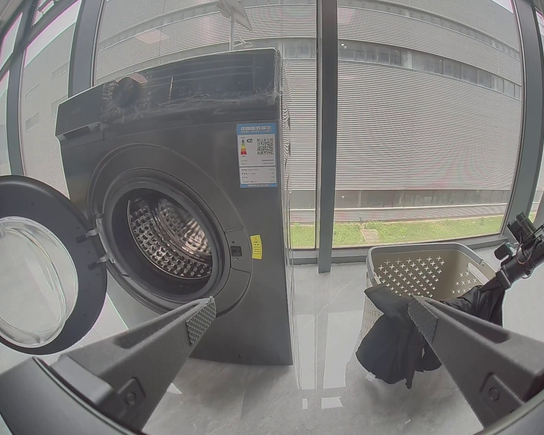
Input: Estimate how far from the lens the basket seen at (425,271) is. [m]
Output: Its depth is about 0.579 m.
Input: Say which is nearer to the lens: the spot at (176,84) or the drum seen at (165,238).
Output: The spot at (176,84) is in front.
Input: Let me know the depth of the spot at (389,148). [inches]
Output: 33.7 in, roughly.
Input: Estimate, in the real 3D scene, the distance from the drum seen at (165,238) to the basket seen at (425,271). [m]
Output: I get 0.898 m.
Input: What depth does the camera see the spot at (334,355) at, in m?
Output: About 0.607 m from the camera.
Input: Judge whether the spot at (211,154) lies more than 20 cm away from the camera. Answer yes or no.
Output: Yes
